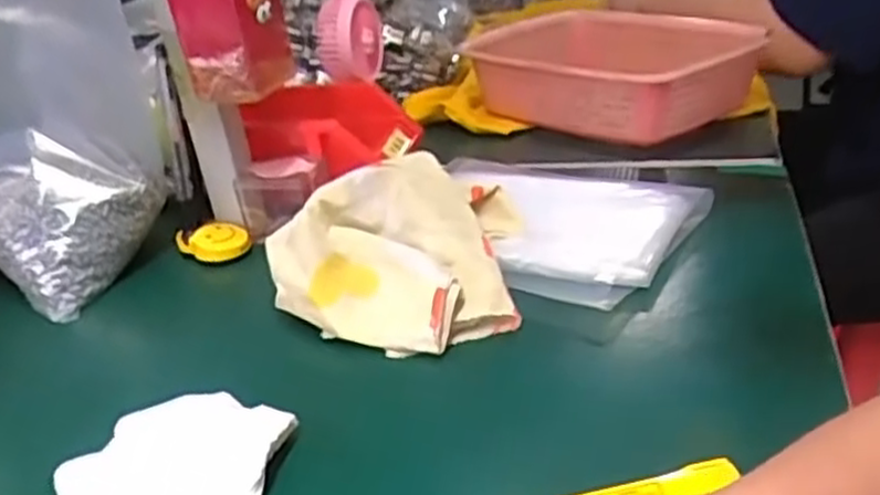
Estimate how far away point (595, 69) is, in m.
0.801
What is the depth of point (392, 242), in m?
0.519
